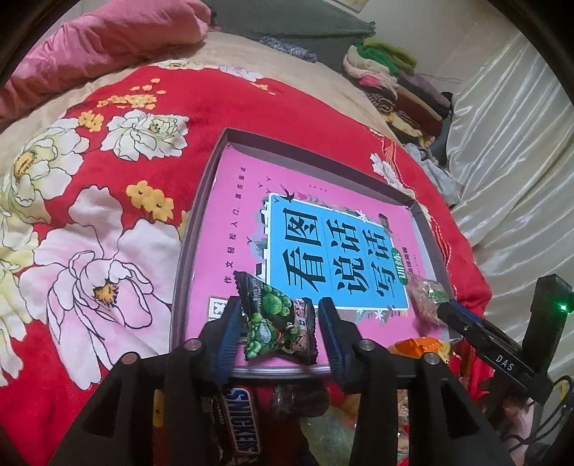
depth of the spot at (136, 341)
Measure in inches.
I'd estimate 4 in.
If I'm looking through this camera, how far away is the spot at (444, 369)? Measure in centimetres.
The spot at (444, 369) sits about 6 cm away.
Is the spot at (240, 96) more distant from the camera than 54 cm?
No.
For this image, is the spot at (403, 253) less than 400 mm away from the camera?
Yes.
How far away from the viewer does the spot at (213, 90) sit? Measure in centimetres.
The camera is 30 cm from the spot at (213, 90).
